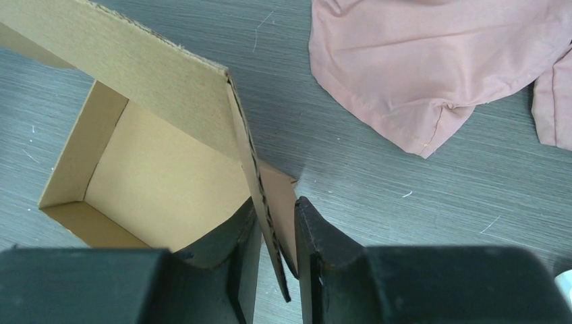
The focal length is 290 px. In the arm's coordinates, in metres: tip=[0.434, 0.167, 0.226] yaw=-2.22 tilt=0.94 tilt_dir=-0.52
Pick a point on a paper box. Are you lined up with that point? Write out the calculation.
Paper box: pixel (160, 170)
Going straight down, the gripper lands at: (309, 190)
Gap right in the picture ≈ -0.198 m
Gap up in the picture ≈ 0.026 m
Picture right, in the arm's axes = (cos(yaw), sin(yaw)) = (cos(-2.22), sin(-2.22)) = (-0.605, -0.797)
Picture up, in the arm's axes = (-sin(yaw), cos(yaw)) = (0.797, -0.605)
Move = gap right · picture right + gap up · picture up = -0.198 · (-0.605, -0.797) + 0.026 · (0.797, -0.605) = (0.141, 0.142) m
Target = tip + move = (0.434, 0.167) + (0.141, 0.142) = (0.575, 0.309) m
Distance to move = √(0.141² + 0.142²) = 0.200 m
Lined up (within 0.02 m)? 0.200 ≥ 0.02, so no
